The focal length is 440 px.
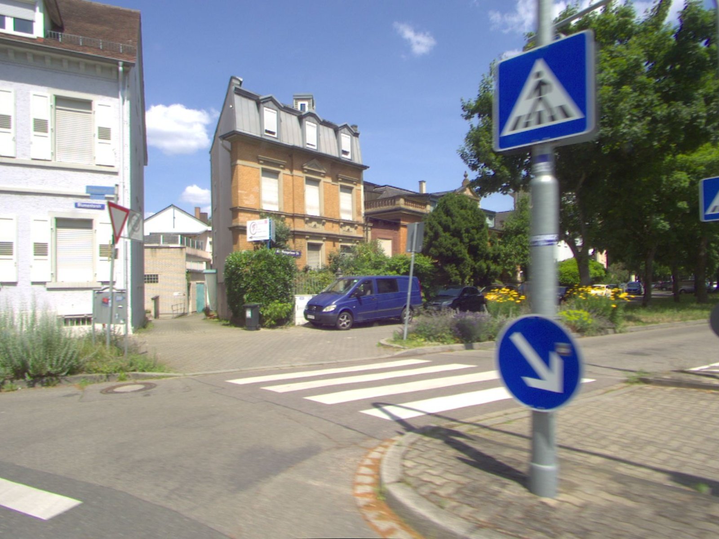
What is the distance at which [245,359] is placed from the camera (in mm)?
9489

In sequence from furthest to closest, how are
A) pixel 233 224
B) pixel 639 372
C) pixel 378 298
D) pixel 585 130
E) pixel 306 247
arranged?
pixel 306 247, pixel 233 224, pixel 378 298, pixel 639 372, pixel 585 130

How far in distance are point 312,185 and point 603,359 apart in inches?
653

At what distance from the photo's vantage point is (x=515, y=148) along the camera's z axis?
2.93 m

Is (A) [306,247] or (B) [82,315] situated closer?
(B) [82,315]

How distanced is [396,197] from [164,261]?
839 inches

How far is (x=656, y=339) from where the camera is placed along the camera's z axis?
12289mm

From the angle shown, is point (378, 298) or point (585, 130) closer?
point (585, 130)

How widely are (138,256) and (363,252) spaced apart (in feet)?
36.0

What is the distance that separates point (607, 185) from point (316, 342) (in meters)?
11.9

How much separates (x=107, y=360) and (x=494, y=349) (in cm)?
840

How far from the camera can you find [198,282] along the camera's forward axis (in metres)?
40.8

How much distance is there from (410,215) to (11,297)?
21.3 metres

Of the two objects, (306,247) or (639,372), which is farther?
(306,247)

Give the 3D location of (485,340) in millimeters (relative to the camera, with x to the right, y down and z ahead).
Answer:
(3225, 1752, 11348)

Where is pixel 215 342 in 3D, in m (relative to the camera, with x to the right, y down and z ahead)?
(-4.01, 1.94, 12.15)

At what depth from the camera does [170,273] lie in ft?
122

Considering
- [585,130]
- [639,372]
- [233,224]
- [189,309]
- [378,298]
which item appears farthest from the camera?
[189,309]

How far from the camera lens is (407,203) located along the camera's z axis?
28750mm

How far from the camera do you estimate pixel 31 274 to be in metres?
12.8

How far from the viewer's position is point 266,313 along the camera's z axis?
51.9 feet

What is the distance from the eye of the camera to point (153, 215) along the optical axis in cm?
6726

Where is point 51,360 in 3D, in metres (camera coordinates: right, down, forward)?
(-5.03, 1.44, 7.02)
